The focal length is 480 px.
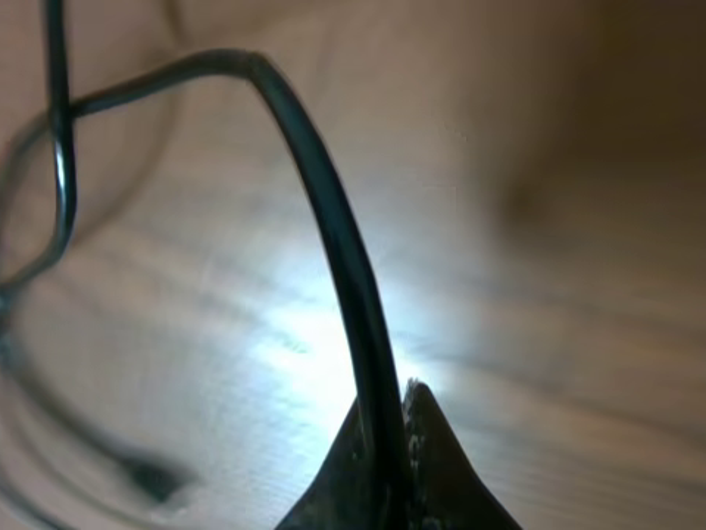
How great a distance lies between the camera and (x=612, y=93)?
0.11 meters

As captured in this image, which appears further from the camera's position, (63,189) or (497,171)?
(63,189)

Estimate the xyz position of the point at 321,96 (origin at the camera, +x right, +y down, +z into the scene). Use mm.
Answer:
(-8, -46, 131)

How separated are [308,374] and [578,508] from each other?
0.10 metres

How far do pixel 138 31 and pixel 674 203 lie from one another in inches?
6.03

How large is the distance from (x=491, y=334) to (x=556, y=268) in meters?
0.03

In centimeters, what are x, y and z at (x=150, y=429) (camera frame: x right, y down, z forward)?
(-7.8, 6.4, 18.9)

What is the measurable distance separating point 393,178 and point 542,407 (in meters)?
0.08

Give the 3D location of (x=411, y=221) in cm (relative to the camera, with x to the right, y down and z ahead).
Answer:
(1.7, -1.2, 13.5)

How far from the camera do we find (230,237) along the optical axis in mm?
153

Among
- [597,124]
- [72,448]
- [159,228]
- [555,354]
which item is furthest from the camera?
[72,448]

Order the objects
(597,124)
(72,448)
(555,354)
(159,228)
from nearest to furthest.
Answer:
(597,124)
(555,354)
(159,228)
(72,448)

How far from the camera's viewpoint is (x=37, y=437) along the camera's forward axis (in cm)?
20.9

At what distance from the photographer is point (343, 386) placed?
0.16 m

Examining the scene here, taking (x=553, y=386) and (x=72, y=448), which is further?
(x=72, y=448)

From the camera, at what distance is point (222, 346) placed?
167 millimetres

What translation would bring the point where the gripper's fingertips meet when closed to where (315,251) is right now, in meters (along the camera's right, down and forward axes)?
(-0.017, -0.039, 0.051)

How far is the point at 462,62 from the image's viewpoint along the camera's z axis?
11.9 cm

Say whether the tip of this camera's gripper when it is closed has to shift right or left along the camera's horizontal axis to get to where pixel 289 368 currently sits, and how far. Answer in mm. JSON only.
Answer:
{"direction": "left", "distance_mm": 27}

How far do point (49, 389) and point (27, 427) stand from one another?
0.03 metres

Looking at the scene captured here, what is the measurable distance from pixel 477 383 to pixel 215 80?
4.67 inches

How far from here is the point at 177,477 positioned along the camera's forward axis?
0.20 meters

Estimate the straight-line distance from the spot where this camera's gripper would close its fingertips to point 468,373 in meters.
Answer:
0.06

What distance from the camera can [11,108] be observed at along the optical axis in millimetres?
159

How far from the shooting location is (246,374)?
0.17m

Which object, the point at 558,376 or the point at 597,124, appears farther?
the point at 558,376

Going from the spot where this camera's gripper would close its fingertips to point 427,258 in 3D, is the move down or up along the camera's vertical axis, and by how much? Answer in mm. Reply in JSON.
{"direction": "up", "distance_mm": 36}
